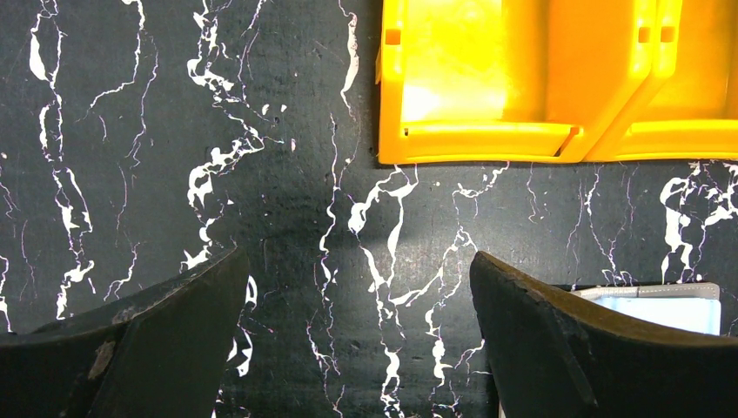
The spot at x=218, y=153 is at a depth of 0.245 metres.
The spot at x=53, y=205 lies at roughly 0.247 metres from the camera.
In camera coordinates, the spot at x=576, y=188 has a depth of 0.253 metres.
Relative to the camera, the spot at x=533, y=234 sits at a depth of 0.256 metres.
